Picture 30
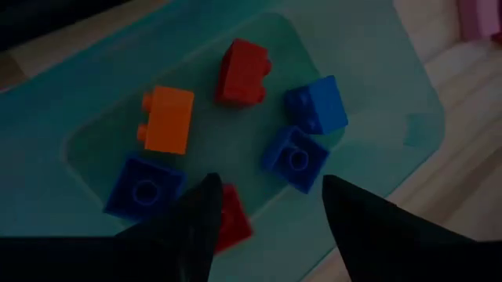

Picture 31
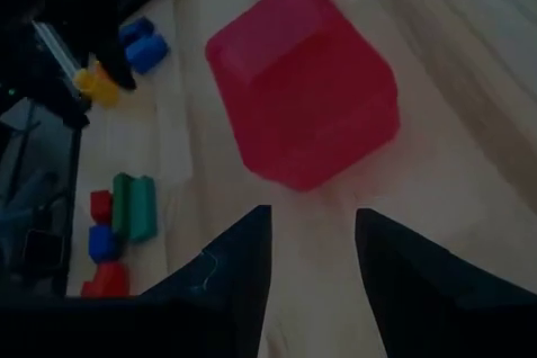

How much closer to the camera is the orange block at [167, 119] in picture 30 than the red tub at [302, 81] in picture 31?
25.6 cm.
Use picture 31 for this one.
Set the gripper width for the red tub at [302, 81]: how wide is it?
Approx. 12.7 cm.
